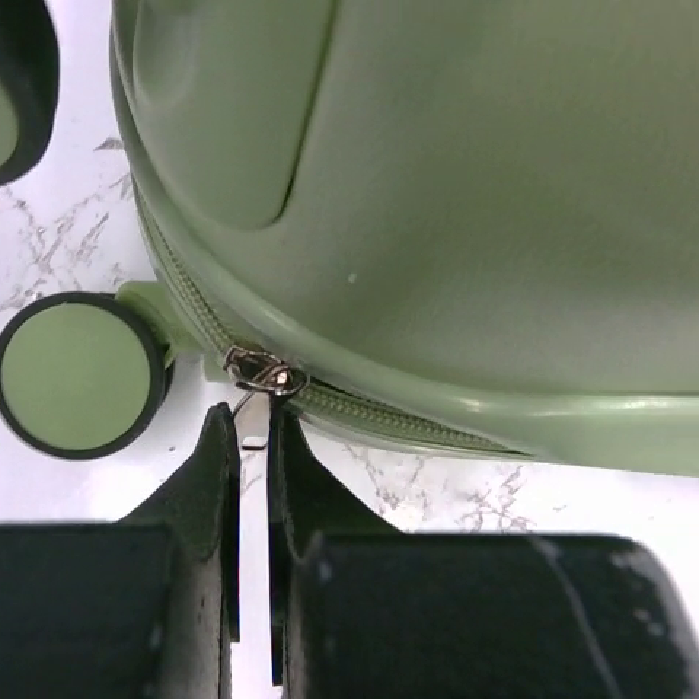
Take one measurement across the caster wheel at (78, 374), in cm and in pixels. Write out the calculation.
Actual span: about 5.8 cm
Edge pixels: (17, 314), (138, 434)
Span in the image = sqrt((138 - 17)^2 + (434 - 314)^2) = 170 px
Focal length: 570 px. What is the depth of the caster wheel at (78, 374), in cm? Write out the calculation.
Distance from the camera = focal length * actual span / span in the image = 570 * 5.8 / 170 = 19.4 cm
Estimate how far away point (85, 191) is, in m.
0.253
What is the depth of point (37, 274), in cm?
24.2
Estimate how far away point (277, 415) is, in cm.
13.5
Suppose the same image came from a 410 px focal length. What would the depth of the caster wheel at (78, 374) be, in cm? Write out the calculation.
Distance from the camera = focal length * actual span / span in the image = 410 * 5.8 / 170 = 14.0 cm
